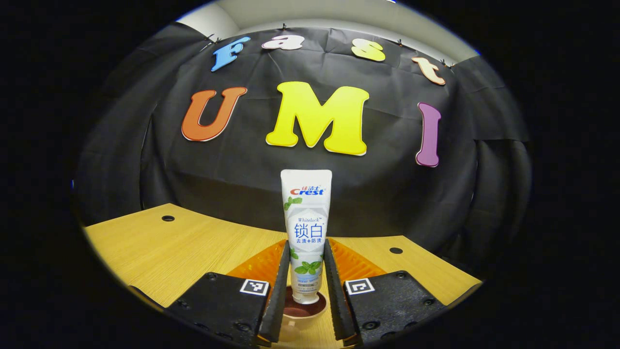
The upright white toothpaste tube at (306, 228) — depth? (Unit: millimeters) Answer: 115 mm.
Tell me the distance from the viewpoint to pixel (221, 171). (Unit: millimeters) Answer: 479 mm.
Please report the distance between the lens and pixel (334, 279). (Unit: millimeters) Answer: 72 mm.
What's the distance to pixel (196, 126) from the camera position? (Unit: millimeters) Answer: 474 mm.
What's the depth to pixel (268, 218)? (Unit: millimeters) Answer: 499 mm.
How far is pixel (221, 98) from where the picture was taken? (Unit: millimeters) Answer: 491 mm.
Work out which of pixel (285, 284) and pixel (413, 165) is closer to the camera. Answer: Pixel (285, 284).
